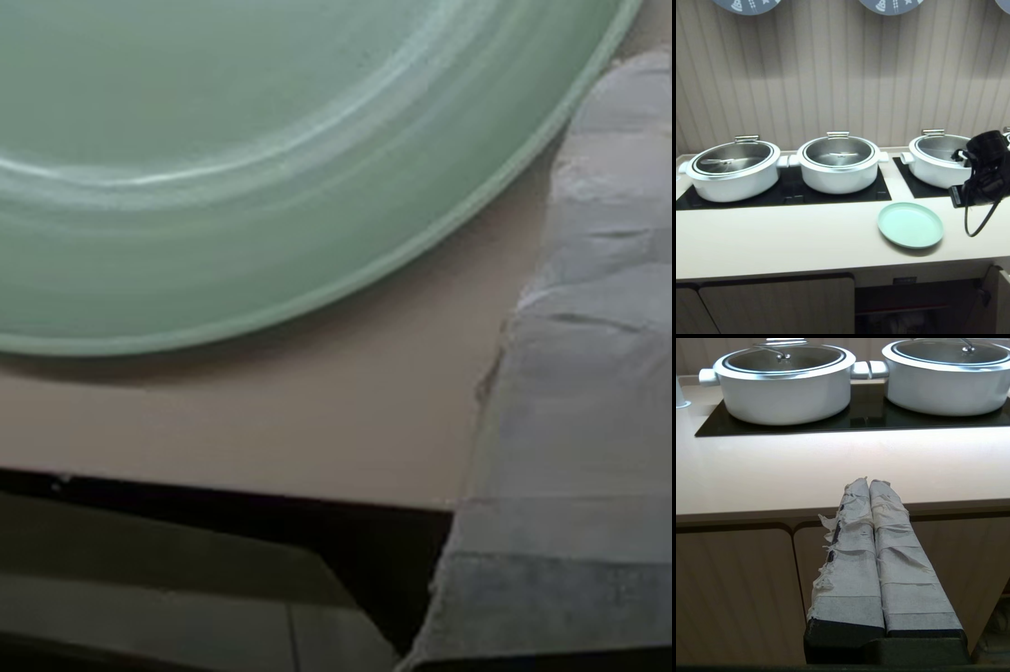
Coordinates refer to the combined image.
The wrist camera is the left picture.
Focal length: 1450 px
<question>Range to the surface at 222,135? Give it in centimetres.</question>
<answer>Maybe 26.6 centimetres.</answer>
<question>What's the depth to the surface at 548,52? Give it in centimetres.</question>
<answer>The depth is 24.9 centimetres.</answer>
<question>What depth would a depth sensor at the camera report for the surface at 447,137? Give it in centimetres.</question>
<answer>Its depth is about 25.6 centimetres.</answer>
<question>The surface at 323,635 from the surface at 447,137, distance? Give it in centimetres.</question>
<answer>Estimated: 77.2 centimetres.</answer>
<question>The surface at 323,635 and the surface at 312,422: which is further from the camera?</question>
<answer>That would be the surface at 323,635.</answer>
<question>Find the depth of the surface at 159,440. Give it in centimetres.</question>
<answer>I'd estimate 27.1 centimetres.</answer>
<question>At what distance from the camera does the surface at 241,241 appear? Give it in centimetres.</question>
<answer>The depth is 26.2 centimetres.</answer>
